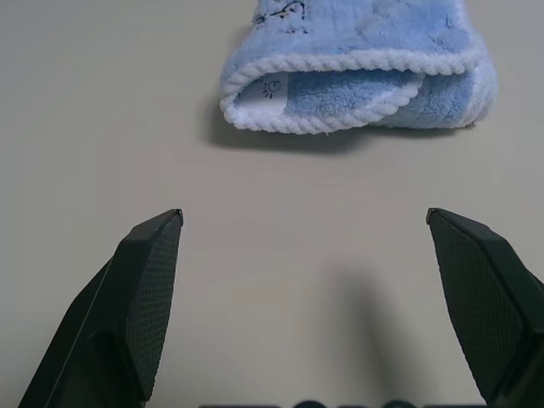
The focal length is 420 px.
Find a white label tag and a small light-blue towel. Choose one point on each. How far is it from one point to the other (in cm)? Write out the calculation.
White label tag: at (266, 96), depth ≈ 18.9 cm
Small light-blue towel: at (377, 46), depth ≈ 17.6 cm
Offset in the image plane ≈ 5.1 cm
Depth offset = 18.9 - 17.6 = 1.3 cm
Straight-line distance = √(offset in the image plane² + depth offset²) = √(5.1² + 1.3²) = 5.3 cm
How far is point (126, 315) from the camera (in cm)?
8.0
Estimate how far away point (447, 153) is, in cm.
20.5
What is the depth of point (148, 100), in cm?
23.9
